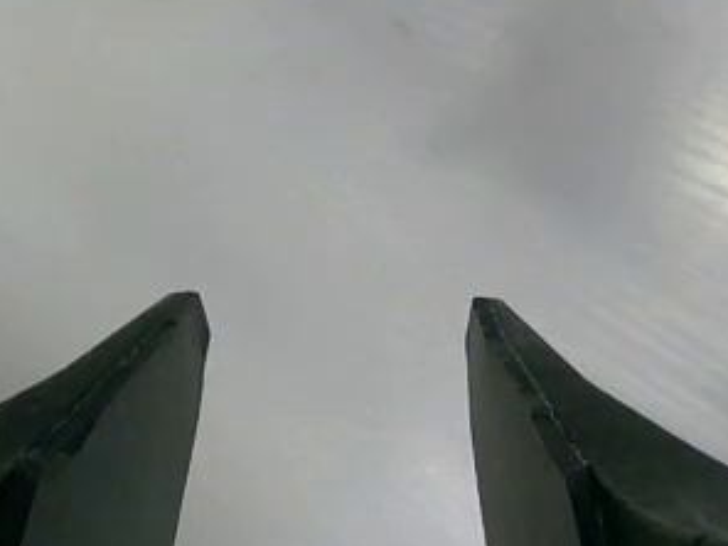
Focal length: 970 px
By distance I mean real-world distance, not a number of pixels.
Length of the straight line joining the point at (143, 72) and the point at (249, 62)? around 2.1 inches
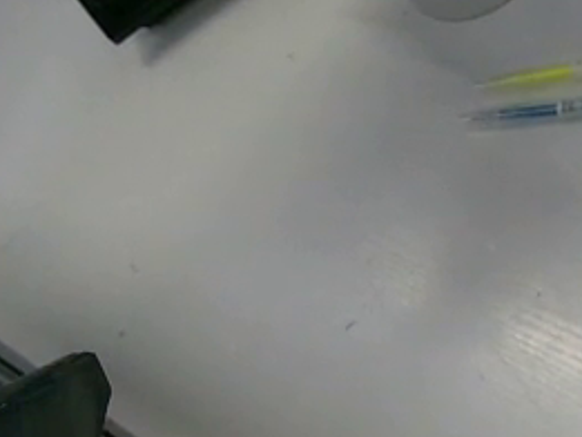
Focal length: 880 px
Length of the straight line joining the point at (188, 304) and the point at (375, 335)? around 5.1 inches
